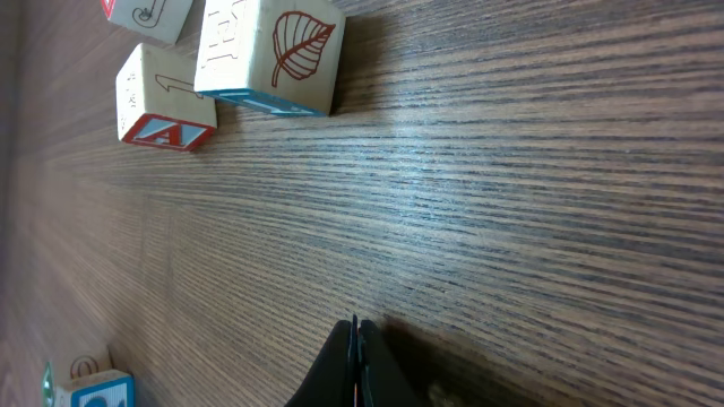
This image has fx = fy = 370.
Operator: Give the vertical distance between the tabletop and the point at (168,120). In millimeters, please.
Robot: 19 millimetres
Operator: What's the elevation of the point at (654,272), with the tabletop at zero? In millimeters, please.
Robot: 0 millimetres
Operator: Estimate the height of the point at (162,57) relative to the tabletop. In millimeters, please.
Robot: 20 millimetres
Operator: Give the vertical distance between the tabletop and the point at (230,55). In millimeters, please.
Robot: 29 millimetres
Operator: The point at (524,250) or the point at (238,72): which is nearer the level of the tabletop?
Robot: The point at (524,250)
